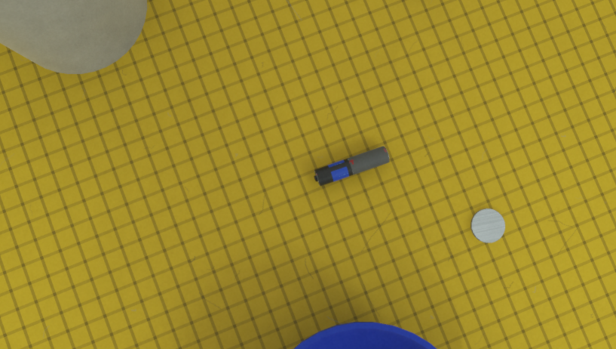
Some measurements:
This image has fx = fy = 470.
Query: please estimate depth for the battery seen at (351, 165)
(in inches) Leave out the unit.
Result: 10.8
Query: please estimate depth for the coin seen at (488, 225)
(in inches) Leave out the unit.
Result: 11.1
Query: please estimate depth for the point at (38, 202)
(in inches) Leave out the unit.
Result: 10.9
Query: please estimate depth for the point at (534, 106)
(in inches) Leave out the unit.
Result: 11.4
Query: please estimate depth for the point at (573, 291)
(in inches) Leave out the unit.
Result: 11.1
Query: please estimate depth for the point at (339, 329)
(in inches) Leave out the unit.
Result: 9.4
